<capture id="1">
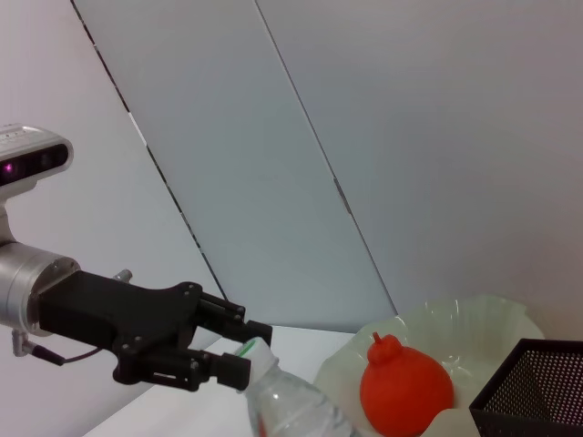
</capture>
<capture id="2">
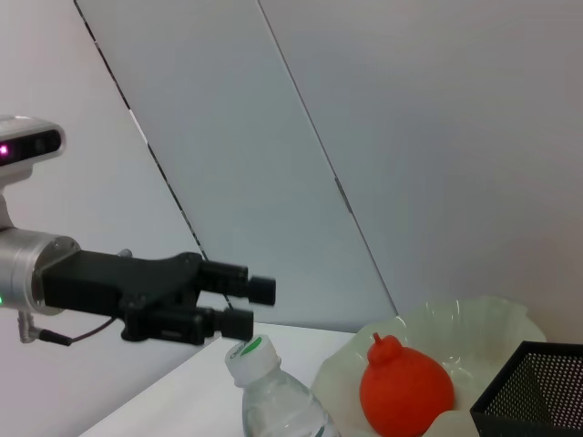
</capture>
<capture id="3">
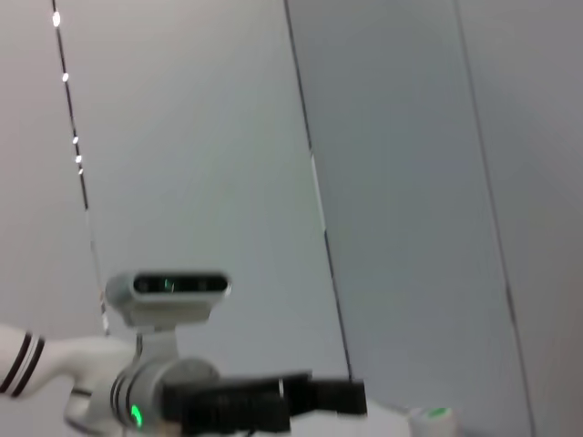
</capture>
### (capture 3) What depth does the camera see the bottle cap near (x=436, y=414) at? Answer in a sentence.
It's about 379 mm away.

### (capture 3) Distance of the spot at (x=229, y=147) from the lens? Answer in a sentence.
It's roughly 976 mm from the lens.

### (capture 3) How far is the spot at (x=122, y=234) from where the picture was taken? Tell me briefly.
Roughly 881 mm.

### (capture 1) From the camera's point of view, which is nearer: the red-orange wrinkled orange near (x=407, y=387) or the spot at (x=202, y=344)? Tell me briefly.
The red-orange wrinkled orange near (x=407, y=387), I think.

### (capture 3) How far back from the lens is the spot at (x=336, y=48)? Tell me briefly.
941 mm.

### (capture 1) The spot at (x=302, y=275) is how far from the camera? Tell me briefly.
789 mm or so.

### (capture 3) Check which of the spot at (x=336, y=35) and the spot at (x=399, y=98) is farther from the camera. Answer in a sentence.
I think the spot at (x=336, y=35).

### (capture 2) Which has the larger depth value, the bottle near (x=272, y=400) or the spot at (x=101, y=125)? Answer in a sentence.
That's the spot at (x=101, y=125).

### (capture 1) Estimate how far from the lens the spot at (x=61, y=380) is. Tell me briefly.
Close to 841 mm.

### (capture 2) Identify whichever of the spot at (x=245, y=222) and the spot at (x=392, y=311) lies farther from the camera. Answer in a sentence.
It's the spot at (x=245, y=222).

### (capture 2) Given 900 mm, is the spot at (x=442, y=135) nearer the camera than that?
yes

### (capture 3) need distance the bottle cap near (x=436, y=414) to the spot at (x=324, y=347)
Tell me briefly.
Around 649 mm, point to point.

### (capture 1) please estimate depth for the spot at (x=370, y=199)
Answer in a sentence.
It's 620 mm away.

